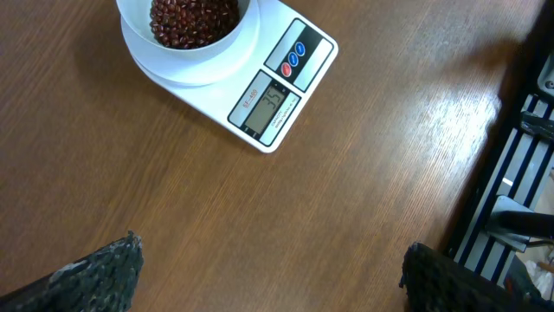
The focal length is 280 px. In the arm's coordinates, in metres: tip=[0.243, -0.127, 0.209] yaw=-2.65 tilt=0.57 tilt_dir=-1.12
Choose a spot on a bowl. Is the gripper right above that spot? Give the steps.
Bowl: pixel (141, 29)
Going straight down, the gripper lands at: (270, 209)
Gap right in the image ≈ -0.123 m
Gap up in the image ≈ 0.170 m
Image right, in the arm's axes = (cos(yaw), sin(yaw)) = (cos(-2.65), sin(-2.65)) = (-0.882, -0.472)
Image up, in the arm's axes = (-sin(yaw), cos(yaw)) = (0.472, -0.882)
Move = gap right × image right + gap up × image up = -0.123 × (-0.882, -0.472) + 0.170 × (0.472, -0.882) = (0.189, -0.092) m
Goal = tip + move = (0.243, -0.127) + (0.189, -0.092) = (0.432, -0.219) m
Distance to move = √(0.189² + (-0.092)²) = 0.210 m
Lined up (within 0.02 m)? 0.210 ≥ 0.02, so no
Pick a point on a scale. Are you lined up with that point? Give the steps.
Scale: pixel (248, 87)
Going straight down, the gripper lands at: (270, 209)
Gap right in the image ≈ -0.026 m
Gap up in the image ≈ 0.132 m
Image right, in the arm's axes = (cos(yaw), sin(yaw)) = (cos(-2.65), sin(-2.65)) = (-0.882, -0.472)
Image up, in the arm's axes = (-sin(yaw), cos(yaw)) = (0.472, -0.882)
Move = gap right × image right + gap up × image up = -0.026 × (-0.882, -0.472) + 0.132 × (0.472, -0.882) = (0.085, -0.104) m
Goal = tip + move = (0.243, -0.127) + (0.085, -0.104) = (0.328, -0.231) m
Distance to move = √(0.085² + (-0.104)²) = 0.134 m
Lined up (within 0.02 m)? 0.134 ≥ 0.02, so no
